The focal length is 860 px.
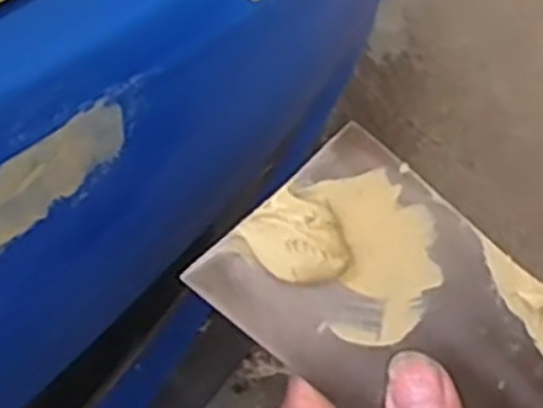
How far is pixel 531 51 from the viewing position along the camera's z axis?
0.900 m

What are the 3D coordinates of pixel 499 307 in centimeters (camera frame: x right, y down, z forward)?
(7.4, 3.4, 28.8)

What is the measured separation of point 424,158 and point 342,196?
0.585 meters

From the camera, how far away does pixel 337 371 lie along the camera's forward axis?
275 millimetres

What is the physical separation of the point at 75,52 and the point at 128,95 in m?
0.022

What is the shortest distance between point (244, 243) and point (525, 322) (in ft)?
0.325

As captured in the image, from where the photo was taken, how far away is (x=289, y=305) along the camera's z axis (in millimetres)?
270

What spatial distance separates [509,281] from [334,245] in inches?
2.53

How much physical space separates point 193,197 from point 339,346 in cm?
11.4

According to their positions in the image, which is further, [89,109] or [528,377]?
[528,377]

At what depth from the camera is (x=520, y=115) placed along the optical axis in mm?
864

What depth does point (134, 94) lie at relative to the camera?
253 mm

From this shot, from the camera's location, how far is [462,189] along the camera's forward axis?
830 millimetres

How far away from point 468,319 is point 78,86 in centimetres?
14.6

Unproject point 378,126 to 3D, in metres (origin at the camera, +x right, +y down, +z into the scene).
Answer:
(0.107, -0.079, 0.870)

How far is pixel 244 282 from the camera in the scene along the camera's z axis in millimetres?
267

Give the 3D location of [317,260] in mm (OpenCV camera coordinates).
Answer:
(14, 17, 263)

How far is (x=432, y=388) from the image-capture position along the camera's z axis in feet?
0.885

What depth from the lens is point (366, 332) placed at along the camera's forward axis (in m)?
0.276
